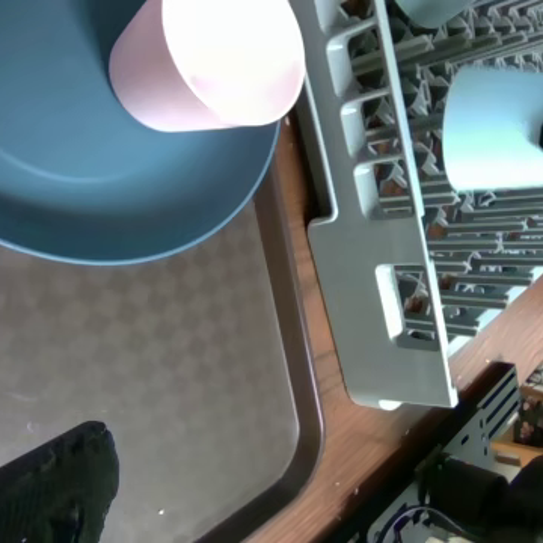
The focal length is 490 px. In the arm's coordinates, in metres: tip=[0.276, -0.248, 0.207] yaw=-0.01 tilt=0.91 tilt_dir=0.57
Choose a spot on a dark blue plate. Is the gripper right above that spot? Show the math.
Dark blue plate: at (0, 133)
Where the gripper would land: (25, 335)
Gap right in the picture ≈ -0.012 m
Gap up in the picture ≈ 0.097 m
Picture right, in the arm's axes = (cos(yaw), sin(yaw)) = (cos(-0.01), sin(-0.01)) = (1.000, -0.010)
Picture up, in the arm's axes = (-sin(yaw), cos(yaw)) = (0.010, 1.000)
Move = gap right * picture right + gap up * picture up = -0.012 * (1.000, -0.010) + 0.097 * (0.010, 1.000) = (-0.011, 0.097) m
Target = tip + move = (0.276, -0.248) + (-0.011, 0.097) = (0.265, -0.151) m
Distance to move = sqrt((-0.011)^2 + 0.097^2) = 0.098 m
Lined up (within 0.02 m)? 0.098 >= 0.02, so no
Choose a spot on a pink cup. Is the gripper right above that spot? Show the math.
Pink cup: at (208, 55)
Where the gripper would land: (25, 335)
Gap right in the picture ≈ 0.046 m
Gap up in the picture ≈ 0.127 m
Picture right, in the arm's axes = (cos(yaw), sin(yaw)) = (cos(-0.01), sin(-0.01)) = (1.000, -0.010)
Picture up, in the arm's axes = (-sin(yaw), cos(yaw)) = (0.010, 1.000)
Move = gap right * picture right + gap up * picture up = 0.046 * (1.000, -0.010) + 0.127 * (0.010, 1.000) = (0.047, 0.127) m
Target = tip + move = (0.276, -0.248) + (0.047, 0.127) = (0.323, -0.121) m
Distance to move = sqrt(0.047^2 + 0.127^2) = 0.135 m
Lined up (within 0.02 m)? 0.135 >= 0.02, so no
